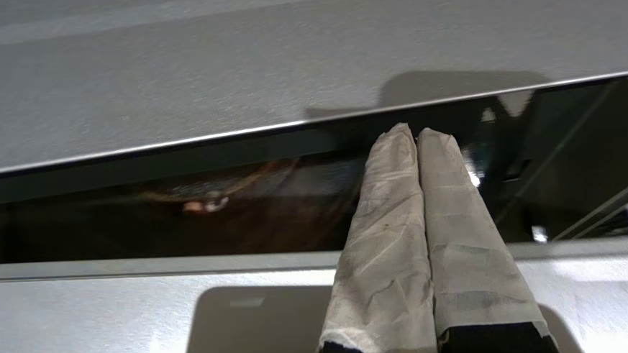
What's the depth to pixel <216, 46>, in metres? about 0.142 meters
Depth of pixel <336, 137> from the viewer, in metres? about 0.135 meters
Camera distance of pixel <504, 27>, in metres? about 0.130 meters
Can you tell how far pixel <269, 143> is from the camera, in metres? about 0.135 meters
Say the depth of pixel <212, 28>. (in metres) about 0.145 meters
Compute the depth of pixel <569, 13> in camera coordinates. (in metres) about 0.128 meters
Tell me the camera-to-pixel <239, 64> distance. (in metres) about 0.138 meters
